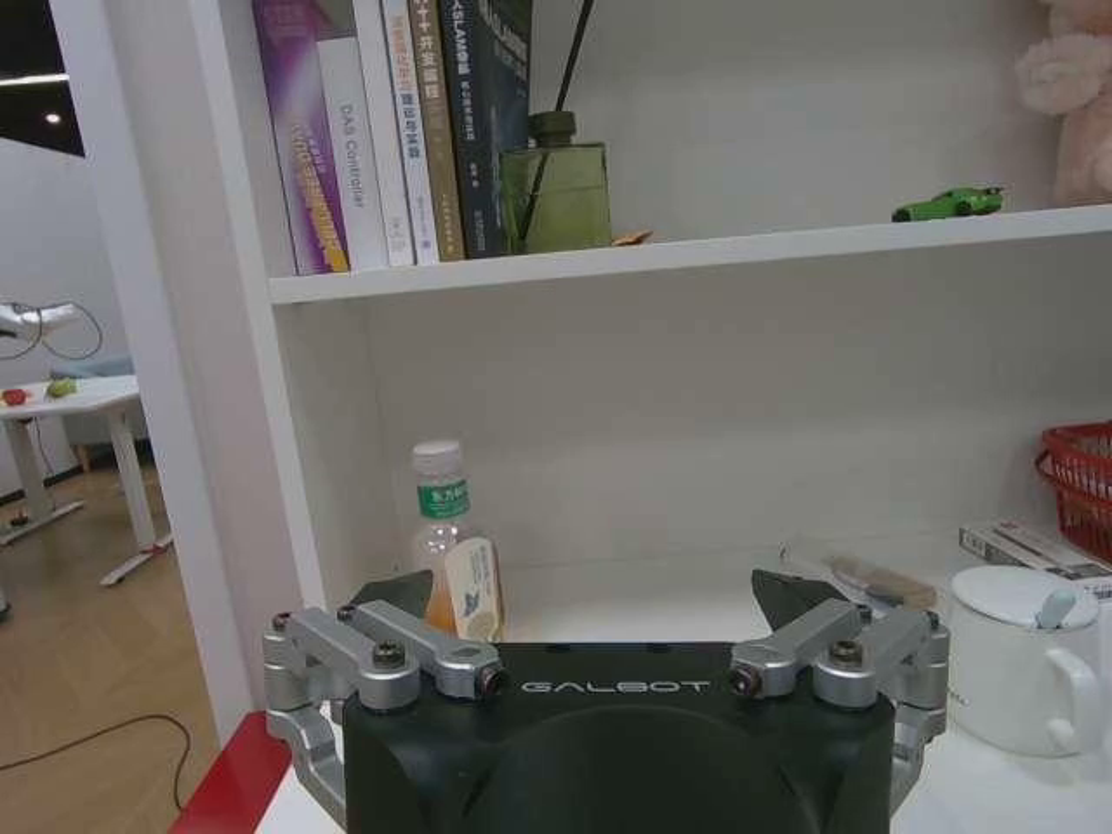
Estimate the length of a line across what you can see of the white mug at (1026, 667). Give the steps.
Actual size ≈ 12.4 cm
Edges: (1017, 566), (1034, 756)
Size in the image = √((1034 - 1017)² + (756 - 566)²) = 191 px
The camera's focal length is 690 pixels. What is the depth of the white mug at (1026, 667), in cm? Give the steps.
Distance from the camera = focal length × actual size / size in the image = 690 × 12.4 / 191 = 44.8 cm
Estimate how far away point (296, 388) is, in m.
0.519
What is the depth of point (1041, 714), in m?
0.430
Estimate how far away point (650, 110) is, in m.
0.682
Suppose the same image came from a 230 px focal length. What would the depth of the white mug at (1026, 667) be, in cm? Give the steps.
Distance from the camera = focal length × actual size / size in the image = 230 × 12.4 / 191 = 14.9 cm
